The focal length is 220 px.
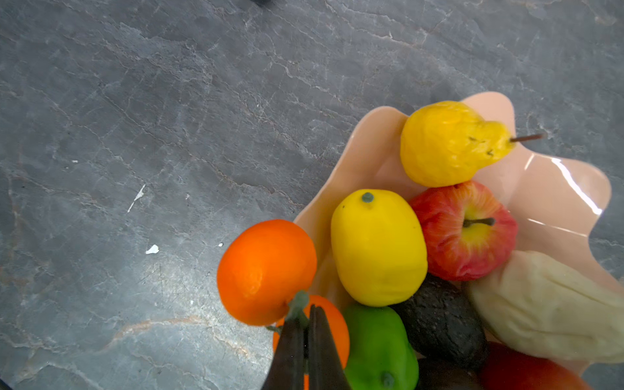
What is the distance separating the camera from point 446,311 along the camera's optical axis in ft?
0.51

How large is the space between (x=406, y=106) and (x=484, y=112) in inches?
2.99

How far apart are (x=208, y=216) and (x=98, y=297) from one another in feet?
0.34

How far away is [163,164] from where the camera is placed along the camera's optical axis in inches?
7.57

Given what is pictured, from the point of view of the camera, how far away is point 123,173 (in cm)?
18.7

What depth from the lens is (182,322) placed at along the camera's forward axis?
183 mm

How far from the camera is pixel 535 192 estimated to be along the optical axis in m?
0.19

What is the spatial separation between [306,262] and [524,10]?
1.253 feet

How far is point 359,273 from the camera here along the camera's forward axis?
0.13 m

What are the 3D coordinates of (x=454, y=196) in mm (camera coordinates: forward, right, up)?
(154, 97, -1)

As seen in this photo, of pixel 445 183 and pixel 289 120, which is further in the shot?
pixel 289 120

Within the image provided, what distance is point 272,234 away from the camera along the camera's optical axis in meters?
0.09

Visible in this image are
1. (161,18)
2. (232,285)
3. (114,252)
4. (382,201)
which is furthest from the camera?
(161,18)

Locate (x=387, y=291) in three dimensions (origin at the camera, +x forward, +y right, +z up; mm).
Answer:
(132, 44, -53)

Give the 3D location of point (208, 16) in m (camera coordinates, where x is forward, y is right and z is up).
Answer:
(0.211, -0.101, 0.164)

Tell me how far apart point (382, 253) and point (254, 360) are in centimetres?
15.0

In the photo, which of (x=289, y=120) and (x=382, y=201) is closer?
(x=382, y=201)

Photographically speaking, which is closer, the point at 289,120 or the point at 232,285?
the point at 232,285

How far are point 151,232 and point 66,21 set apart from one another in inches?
7.80

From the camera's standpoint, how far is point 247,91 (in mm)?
210

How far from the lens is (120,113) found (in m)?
0.19

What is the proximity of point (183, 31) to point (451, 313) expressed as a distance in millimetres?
316

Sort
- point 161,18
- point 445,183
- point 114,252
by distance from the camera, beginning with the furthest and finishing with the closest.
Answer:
point 161,18, point 114,252, point 445,183
